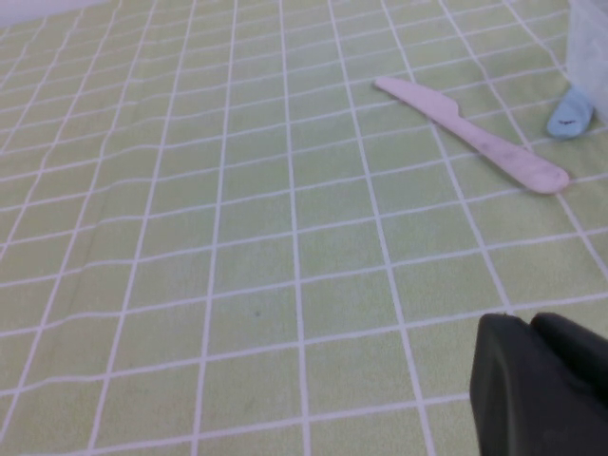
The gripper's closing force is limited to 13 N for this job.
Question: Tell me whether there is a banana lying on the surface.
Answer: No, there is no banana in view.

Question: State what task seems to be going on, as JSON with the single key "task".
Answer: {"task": "tabletop manipulation, possibly picking up or moving a pink utensil-like object"}

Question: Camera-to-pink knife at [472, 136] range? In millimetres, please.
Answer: Roughly 385 millimeters.

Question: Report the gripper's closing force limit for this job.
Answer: The closing force limit is 13 N.

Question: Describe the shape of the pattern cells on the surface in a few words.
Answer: Four-sided grid cells

